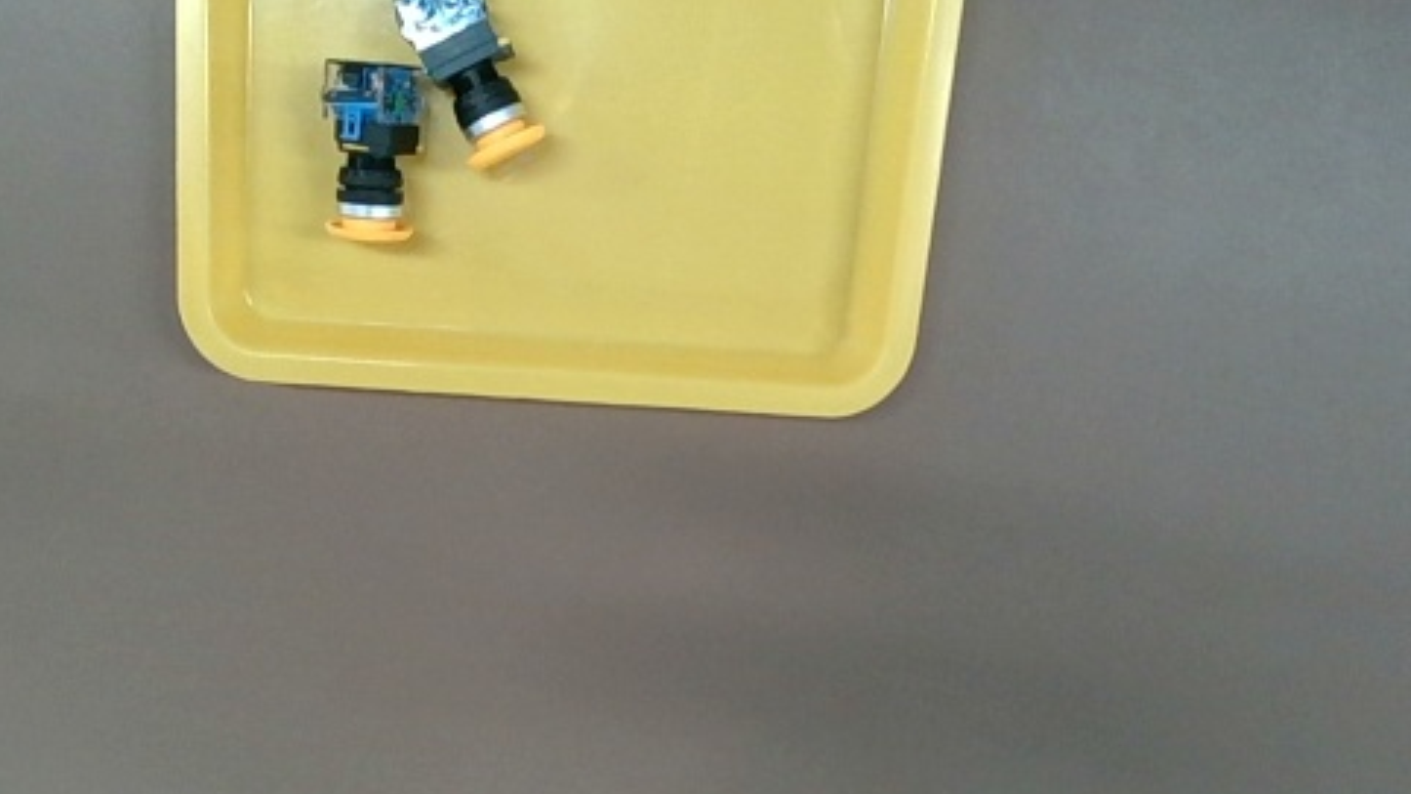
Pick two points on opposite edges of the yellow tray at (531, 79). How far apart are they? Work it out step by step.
Actual size ≈ 33.4 cm
Opposite edges: (181, 54), (946, 109)
Size in the image = √((946 − 181)² + (109 − 54)²) = 767 px
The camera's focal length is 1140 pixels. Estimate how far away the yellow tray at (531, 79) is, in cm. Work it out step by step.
Depth = focal length × actual size / size in the image = 1140 × 33.4 / 767 = 49.6 cm
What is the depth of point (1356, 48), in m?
0.511
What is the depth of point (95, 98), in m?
0.512
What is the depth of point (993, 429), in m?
0.550
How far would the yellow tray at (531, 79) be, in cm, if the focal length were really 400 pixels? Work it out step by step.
Depth = focal length × actual size / size in the image = 400 × 33.4 / 767 = 17.4 cm
